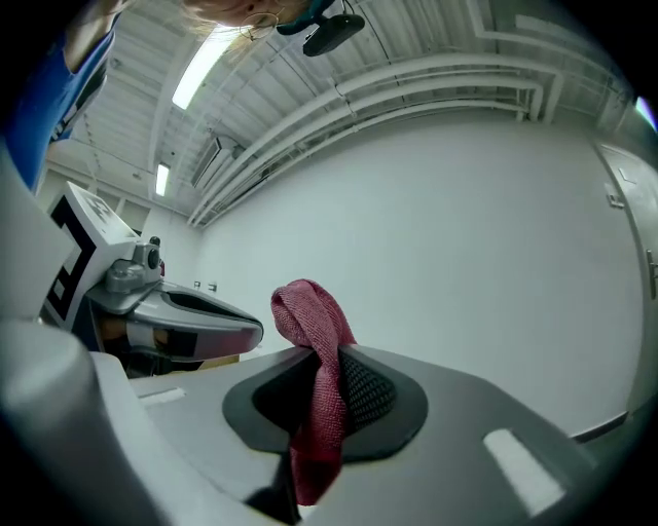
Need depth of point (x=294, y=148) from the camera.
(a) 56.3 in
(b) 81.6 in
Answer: (a) 56.3 in
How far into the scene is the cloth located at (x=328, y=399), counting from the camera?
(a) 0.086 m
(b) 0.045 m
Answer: (a) 0.086 m
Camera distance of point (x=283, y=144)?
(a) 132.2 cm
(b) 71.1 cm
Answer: (a) 132.2 cm
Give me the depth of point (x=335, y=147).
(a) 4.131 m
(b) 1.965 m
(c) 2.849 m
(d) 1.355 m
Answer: (d) 1.355 m
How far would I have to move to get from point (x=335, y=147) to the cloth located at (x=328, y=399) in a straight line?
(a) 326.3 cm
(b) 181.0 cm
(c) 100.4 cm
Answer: (b) 181.0 cm
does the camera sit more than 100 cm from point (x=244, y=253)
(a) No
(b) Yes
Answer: (b) Yes
